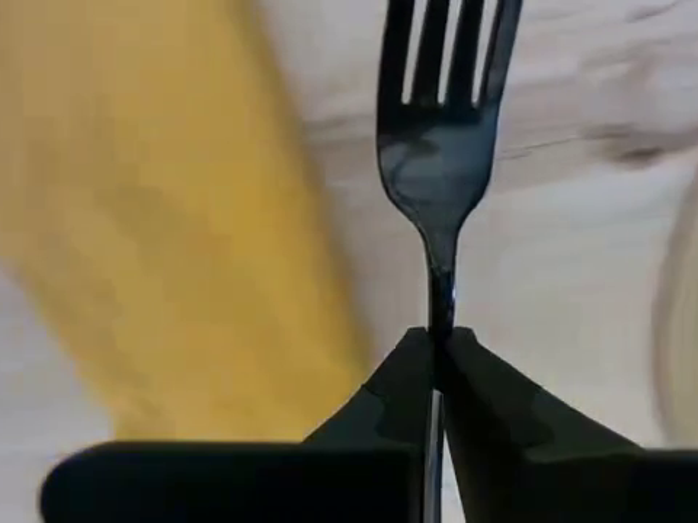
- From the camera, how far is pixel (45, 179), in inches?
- 7.9 in
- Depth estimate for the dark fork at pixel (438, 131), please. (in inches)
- 4.0 in
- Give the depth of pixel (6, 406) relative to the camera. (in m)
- 0.241 m
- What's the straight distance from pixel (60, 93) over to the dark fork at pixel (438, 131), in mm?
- 154 mm
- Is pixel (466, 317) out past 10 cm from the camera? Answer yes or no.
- yes
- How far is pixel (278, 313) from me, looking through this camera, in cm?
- 19.9 cm
